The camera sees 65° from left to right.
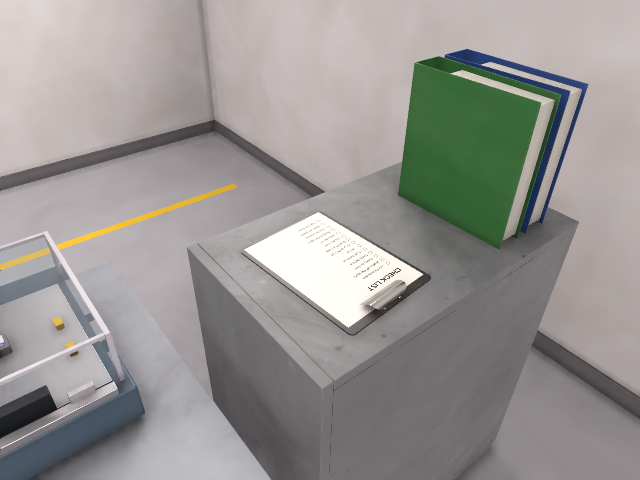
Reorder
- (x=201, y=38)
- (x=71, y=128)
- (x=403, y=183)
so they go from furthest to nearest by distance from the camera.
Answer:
1. (x=201, y=38)
2. (x=71, y=128)
3. (x=403, y=183)

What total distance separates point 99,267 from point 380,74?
1.457 meters

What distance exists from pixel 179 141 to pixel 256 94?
77.5 cm

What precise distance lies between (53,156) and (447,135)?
9.026 feet

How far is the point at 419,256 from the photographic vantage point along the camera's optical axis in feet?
3.395

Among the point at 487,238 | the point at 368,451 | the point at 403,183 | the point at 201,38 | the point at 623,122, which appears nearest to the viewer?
the point at 368,451

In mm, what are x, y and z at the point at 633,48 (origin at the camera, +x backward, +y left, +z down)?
(-1387, -860, -525)

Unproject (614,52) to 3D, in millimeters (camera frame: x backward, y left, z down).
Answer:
(-1428, -831, -529)

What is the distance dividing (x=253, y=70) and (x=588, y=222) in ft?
6.735

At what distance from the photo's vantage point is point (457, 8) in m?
1.769

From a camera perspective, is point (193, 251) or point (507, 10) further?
point (507, 10)

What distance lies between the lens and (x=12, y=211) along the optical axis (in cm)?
276.7

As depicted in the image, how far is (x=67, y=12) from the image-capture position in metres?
2.736

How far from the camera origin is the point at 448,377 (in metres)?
1.093

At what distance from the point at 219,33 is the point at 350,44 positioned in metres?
1.229

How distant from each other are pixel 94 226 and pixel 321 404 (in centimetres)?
224.4

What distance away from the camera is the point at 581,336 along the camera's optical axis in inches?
72.91

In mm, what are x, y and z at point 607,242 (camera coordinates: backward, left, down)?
(-1645, -935, 8)

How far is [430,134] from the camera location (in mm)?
1081

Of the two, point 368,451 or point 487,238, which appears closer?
point 368,451

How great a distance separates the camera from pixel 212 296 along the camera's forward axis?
1.029 meters

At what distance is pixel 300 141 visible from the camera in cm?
285.3

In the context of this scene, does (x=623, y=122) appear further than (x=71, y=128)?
No
